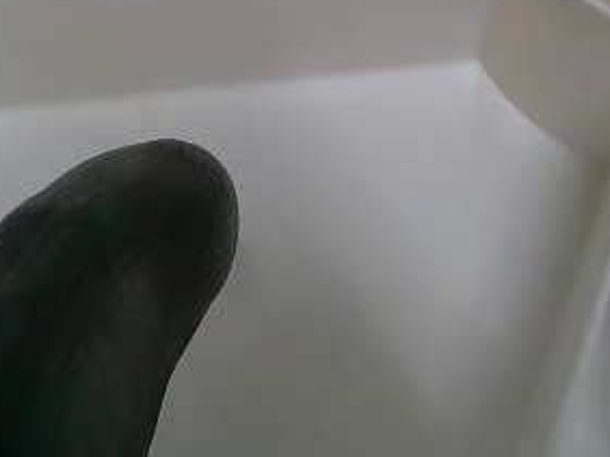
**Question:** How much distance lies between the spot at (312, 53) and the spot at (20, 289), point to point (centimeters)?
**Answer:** 8.8 cm.

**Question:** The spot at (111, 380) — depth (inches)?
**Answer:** 2.8 in.

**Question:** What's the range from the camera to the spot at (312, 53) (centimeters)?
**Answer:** 14.8 cm.

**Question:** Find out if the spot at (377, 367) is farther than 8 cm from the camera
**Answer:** Yes.

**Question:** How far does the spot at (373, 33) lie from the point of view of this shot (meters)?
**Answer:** 0.145 m.

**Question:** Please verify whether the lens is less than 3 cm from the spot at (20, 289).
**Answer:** No.

